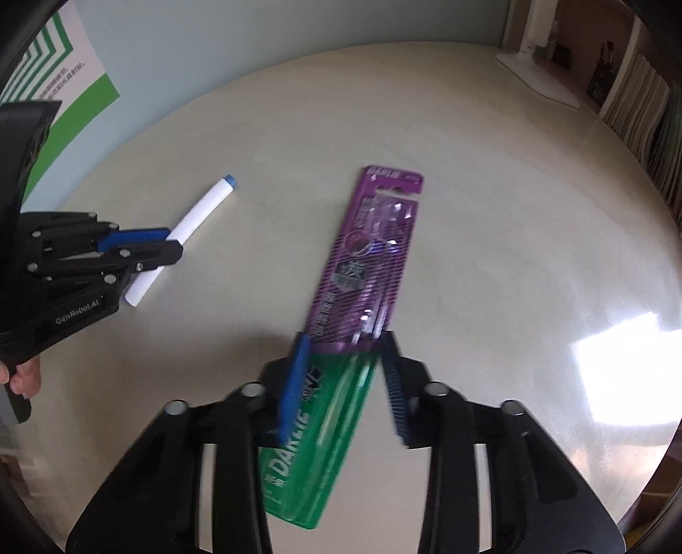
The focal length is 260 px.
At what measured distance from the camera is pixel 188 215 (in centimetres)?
15.8

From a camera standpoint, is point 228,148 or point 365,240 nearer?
point 365,240

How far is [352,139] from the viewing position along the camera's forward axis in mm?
184

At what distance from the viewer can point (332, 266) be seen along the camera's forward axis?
13.8 centimetres

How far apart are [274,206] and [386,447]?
0.517ft

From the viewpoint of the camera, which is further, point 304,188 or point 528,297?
point 304,188

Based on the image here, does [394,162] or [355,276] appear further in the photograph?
[394,162]

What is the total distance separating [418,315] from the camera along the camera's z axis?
0.430 feet

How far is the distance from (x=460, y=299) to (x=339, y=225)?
82 mm

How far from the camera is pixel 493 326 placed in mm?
125

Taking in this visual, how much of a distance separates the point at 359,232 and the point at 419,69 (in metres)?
0.26

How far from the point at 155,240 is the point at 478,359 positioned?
0.668ft

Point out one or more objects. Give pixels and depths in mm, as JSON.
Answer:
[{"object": "toothbrush pack", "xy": [370, 273], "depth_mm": 134}]

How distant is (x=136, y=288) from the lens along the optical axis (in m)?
0.14

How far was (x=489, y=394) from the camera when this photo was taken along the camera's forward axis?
111 mm

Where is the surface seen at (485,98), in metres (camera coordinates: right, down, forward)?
(0.156, -0.199, 0.207)

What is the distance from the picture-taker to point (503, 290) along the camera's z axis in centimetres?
13.1

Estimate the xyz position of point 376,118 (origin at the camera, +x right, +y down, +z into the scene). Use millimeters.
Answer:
(27, -136, 193)
